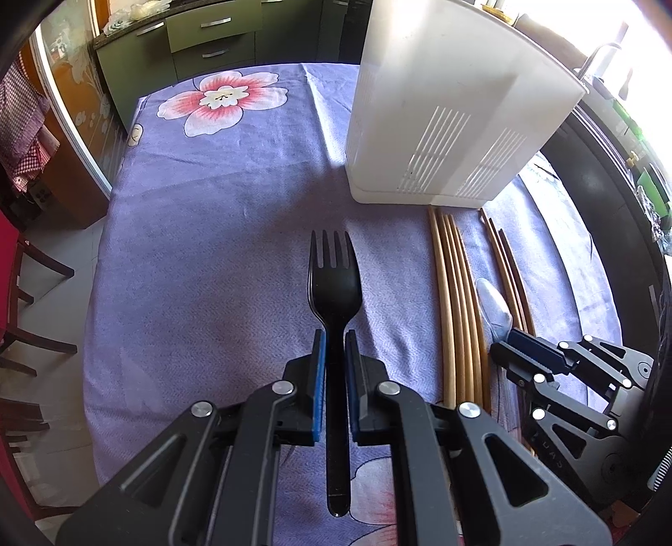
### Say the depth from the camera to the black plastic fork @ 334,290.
Maybe 0.127 meters.

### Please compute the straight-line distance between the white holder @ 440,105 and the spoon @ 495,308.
They're about 0.152 meters apart.

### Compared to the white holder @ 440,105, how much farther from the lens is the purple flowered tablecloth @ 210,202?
Close to 0.072 meters.

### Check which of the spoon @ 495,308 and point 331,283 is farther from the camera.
The spoon @ 495,308 is more distant.

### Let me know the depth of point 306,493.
0.111 meters, roughly.

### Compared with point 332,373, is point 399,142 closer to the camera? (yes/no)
No

